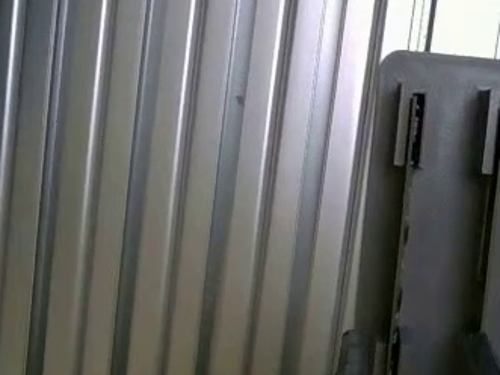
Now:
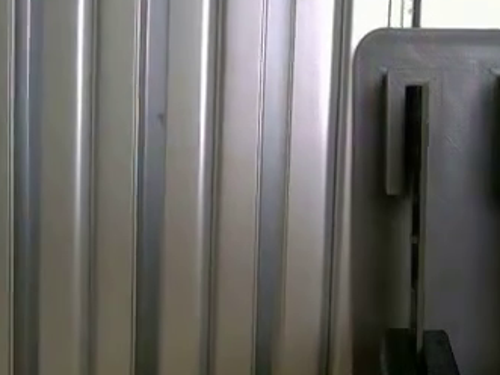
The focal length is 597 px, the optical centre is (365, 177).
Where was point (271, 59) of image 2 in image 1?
[322, 64]
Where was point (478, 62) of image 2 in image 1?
[466, 80]
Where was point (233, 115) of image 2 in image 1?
[292, 101]
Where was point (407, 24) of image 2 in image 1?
[420, 47]
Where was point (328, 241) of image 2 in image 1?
[351, 195]
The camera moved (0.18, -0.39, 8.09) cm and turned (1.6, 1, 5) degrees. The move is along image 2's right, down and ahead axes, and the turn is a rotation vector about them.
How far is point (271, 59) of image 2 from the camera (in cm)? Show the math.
Same point in image 1: (322, 64)
Lens distortion: small
Without the rotation = (322, 64) rotated by (-1.6, -1, -5) degrees = (303, 86)
Parallax in x = 303 - 271 = 32 px
Pixels from centre = 303 - 365 = -62 px
Depth = (focal length · move right - pixels from centre · move ahead) / parallax = (597 · 0.18 - (-62) · 8.09) / 32 = (107.46 - (-501.58)) / 32 = 609.04 / 32 = 19.0 cm
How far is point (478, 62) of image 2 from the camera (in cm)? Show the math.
Same point in image 1: (466, 80)
Lens distortion: small
Without the rotation = (466, 80) rotated by (-1.6, -1, -5) degrees = (447, 89)
Parallax in x = 447 - 478 = -31 px
Pixels from centre = 447 - 365 = 82 px
Depth = (focal length · move right - pixels from centre · move ahead) / parallax = (597 · 0.18 - 82 · 8.09) / (-31) = (107.46 - 663.38) / (-31) = -555.92 / (-31) = 17.9 cm
